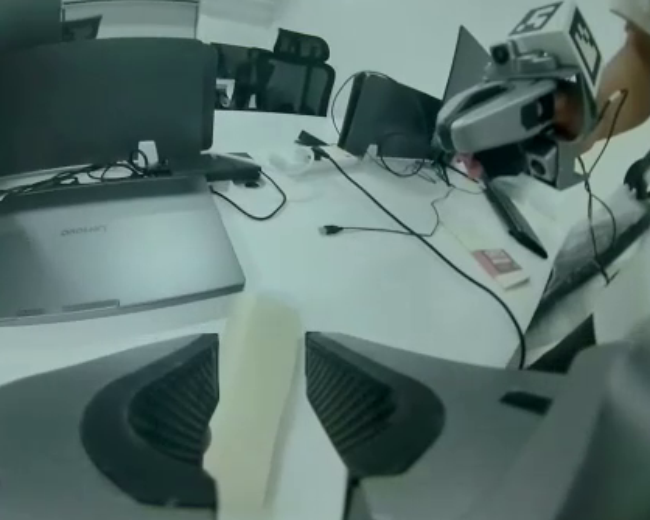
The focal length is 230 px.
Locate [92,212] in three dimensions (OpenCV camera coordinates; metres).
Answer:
(-0.302, -0.051, 0.206)

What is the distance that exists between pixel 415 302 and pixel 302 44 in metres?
1.39

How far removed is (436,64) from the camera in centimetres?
120.9

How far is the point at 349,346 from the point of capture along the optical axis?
10.0 centimetres

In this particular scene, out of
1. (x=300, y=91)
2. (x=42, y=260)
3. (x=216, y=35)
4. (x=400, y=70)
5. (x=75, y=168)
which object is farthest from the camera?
(x=216, y=35)

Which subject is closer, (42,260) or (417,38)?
(42,260)

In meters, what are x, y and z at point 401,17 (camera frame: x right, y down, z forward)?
(0.693, -1.663, 1.181)

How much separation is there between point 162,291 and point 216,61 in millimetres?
458

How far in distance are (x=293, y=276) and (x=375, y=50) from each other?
205.7 centimetres

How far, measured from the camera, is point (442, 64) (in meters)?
1.18

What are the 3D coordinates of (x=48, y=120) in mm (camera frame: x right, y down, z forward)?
(-474, -230, 178)

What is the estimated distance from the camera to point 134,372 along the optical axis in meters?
0.06

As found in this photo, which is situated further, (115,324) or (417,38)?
(417,38)

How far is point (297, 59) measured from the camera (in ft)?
3.31

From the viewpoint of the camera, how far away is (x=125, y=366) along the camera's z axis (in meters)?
0.06

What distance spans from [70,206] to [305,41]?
4.582 ft

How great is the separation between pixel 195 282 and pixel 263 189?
0.27 m

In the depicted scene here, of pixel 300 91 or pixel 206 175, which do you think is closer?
pixel 206 175

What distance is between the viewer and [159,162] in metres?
0.36

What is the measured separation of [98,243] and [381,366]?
0.29 metres

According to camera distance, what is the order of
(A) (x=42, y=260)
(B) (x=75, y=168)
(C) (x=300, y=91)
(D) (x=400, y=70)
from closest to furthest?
1. (A) (x=42, y=260)
2. (B) (x=75, y=168)
3. (C) (x=300, y=91)
4. (D) (x=400, y=70)

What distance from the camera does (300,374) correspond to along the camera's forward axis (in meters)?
0.21

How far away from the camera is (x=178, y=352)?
0.08m
